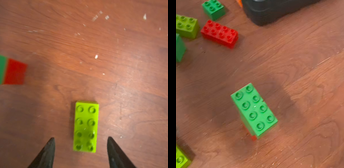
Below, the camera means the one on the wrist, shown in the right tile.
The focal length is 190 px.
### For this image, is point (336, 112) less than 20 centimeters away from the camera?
No

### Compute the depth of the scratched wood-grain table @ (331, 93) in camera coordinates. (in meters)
0.371 meters

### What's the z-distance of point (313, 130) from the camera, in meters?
0.339 meters

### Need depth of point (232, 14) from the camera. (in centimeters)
44.9 centimeters

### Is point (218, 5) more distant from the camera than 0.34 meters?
Yes

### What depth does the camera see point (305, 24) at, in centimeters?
44.4 centimeters

